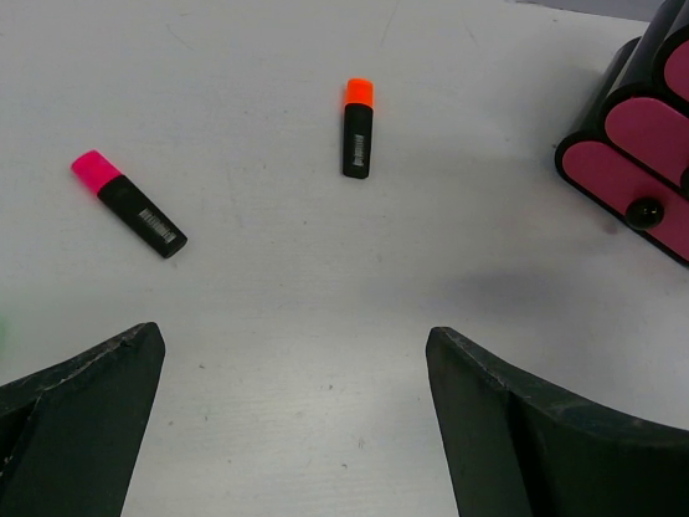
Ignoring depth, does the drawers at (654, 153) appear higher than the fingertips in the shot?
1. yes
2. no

1. yes

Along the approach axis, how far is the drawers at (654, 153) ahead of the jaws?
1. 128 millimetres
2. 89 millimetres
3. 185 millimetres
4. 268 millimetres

4. 268 millimetres

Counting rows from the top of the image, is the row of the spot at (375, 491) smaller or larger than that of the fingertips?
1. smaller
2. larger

2. larger

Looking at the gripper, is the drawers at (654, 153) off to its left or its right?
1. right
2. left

1. right

